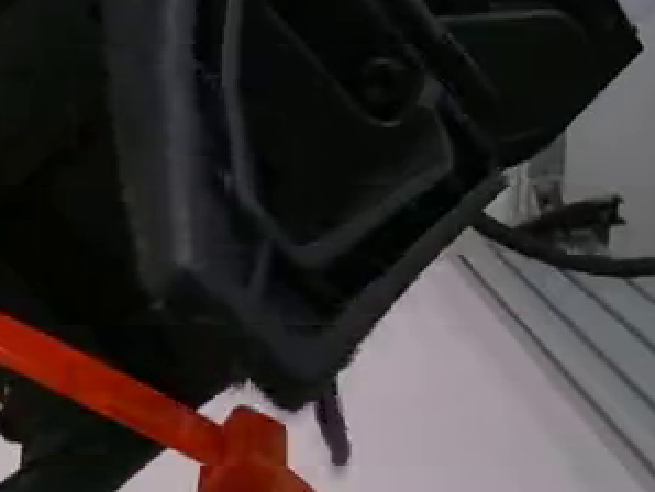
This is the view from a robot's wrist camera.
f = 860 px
**How far back from the lens is the spot at pixel (502, 73)?**
22.0 centimetres

**Which is further off, the spot at pixel (653, 53) or the spot at pixel (653, 365)?**
The spot at pixel (653, 53)

**Can you tell how far the spot at pixel (124, 363) is from the camera?**
14.4 centimetres

